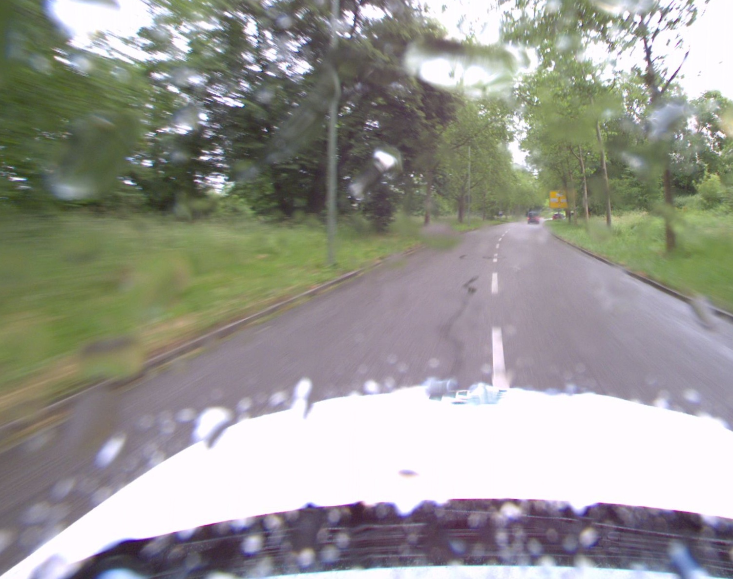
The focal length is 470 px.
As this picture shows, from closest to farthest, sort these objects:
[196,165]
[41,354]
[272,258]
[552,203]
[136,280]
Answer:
[41,354]
[136,280]
[272,258]
[196,165]
[552,203]

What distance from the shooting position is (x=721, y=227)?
13.0 meters

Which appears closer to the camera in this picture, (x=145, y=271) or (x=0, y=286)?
(x=0, y=286)

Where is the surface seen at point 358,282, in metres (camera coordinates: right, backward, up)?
(-0.10, -10.77, 0.19)

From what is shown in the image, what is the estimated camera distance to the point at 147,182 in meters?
40.9

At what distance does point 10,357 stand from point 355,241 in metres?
14.2

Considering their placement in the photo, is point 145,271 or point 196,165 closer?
point 145,271

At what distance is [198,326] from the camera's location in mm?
6611

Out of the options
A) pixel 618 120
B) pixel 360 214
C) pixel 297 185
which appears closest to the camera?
pixel 297 185

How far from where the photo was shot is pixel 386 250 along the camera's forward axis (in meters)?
16.5

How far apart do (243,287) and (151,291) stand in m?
1.30

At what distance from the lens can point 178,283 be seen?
840 centimetres

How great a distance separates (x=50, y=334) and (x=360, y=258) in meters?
8.45

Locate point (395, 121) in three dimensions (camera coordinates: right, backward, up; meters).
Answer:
(1.38, -21.56, 7.75)

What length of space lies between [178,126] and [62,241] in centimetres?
1719

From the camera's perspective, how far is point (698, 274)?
8654 mm

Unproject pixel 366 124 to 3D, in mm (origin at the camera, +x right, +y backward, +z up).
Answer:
(40, -21412, 7520)

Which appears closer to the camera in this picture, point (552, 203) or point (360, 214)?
point (360, 214)

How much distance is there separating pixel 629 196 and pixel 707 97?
44.6ft

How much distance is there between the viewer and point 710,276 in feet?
27.8

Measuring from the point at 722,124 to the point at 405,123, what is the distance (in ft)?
109

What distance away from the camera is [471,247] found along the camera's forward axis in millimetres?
19443

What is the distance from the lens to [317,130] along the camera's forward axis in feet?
68.5
